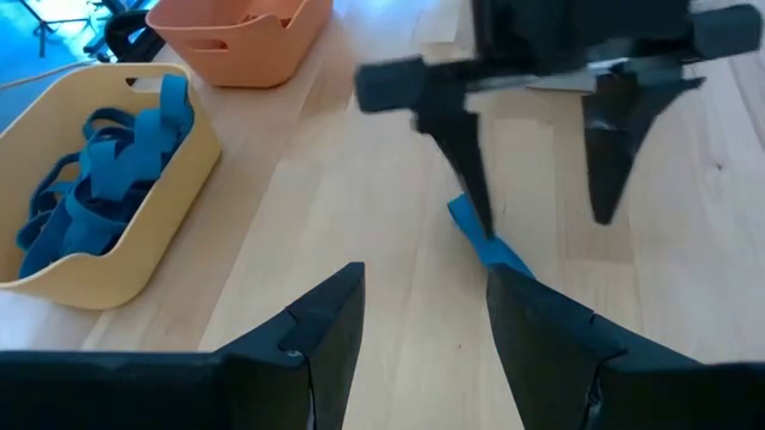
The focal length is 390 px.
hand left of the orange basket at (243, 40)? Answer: no
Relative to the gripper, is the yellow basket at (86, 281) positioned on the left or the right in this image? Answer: left
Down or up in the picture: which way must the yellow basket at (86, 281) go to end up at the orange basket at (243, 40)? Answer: up
